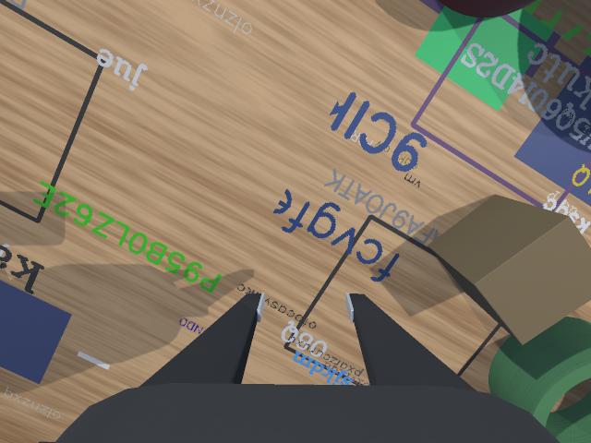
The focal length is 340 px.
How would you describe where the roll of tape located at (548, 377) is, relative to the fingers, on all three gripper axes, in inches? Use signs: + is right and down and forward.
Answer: [6.1, 3.0, 2.0]
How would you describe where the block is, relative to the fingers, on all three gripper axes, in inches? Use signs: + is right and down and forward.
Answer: [4.2, -0.3, 0.9]
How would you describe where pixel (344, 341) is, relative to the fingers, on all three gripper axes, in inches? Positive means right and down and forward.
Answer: [1.2, 3.0, 3.5]
